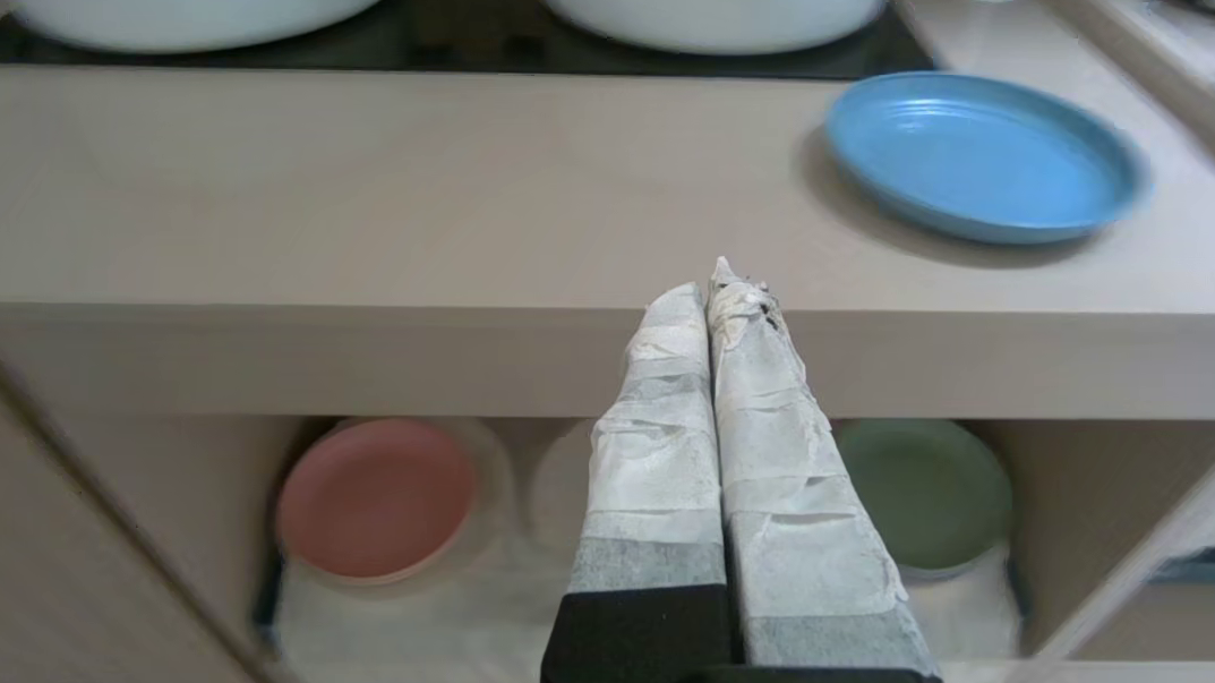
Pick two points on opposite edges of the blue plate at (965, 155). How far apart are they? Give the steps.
True size ≈ 19.2 cm
Opposite edges: (823, 126), (1143, 193)
Apparent size = √((1143 - 823)² + (193 - 126)²) = 327 px
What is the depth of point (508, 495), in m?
0.772
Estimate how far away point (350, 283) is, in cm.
37.9
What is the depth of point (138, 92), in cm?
51.2
